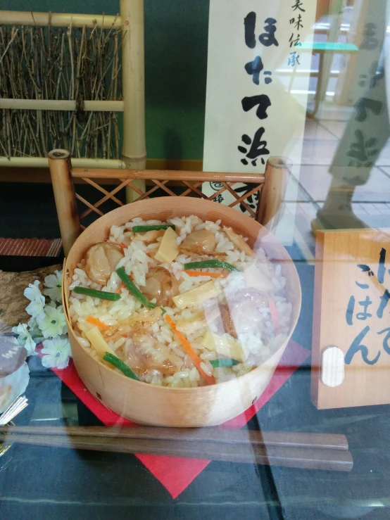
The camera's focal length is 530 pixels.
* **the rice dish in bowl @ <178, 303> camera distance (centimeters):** 37.0
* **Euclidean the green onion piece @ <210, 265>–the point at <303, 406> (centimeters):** 11.8
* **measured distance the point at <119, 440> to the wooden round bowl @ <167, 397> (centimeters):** 4.6
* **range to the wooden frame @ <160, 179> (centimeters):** 40.7
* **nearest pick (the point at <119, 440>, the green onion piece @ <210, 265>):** point at <119, 440>
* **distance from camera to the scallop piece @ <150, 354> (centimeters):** 34.1
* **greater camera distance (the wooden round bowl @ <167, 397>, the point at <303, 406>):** point at <303, 406>
